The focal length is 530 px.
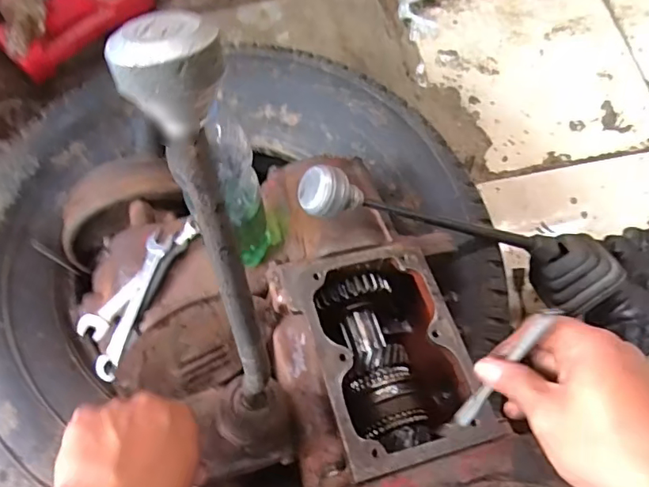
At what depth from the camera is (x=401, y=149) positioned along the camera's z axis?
682 millimetres

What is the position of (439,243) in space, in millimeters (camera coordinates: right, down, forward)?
(125, 0, 571)

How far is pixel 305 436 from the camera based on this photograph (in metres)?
0.492

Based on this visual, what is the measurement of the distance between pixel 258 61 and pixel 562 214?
1.787 ft

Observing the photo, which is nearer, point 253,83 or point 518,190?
point 253,83

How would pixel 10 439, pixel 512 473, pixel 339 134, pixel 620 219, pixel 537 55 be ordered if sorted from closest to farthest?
1. pixel 512 473
2. pixel 10 439
3. pixel 339 134
4. pixel 620 219
5. pixel 537 55

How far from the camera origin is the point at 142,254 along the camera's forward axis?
551 millimetres

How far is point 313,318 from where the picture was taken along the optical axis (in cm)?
49.2

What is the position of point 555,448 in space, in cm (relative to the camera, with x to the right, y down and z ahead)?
(12.9, 11.5, 29.5)

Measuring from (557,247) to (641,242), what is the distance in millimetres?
162

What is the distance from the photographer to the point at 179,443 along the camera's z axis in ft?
1.142

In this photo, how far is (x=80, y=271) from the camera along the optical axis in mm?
684

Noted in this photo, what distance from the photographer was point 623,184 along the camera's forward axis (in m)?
0.886

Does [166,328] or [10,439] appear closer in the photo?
[166,328]

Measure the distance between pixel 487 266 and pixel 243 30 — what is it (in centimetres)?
61.5

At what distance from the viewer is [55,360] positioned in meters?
0.643

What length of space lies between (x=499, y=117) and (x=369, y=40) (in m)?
0.268

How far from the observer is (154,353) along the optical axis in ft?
1.570

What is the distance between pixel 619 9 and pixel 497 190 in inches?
17.26

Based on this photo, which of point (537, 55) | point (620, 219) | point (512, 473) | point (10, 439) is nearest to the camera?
point (512, 473)

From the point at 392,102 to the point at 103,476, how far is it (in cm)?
55.7

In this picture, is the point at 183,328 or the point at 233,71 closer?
the point at 183,328

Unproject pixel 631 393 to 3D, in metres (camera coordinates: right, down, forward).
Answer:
(0.164, 0.080, 0.281)
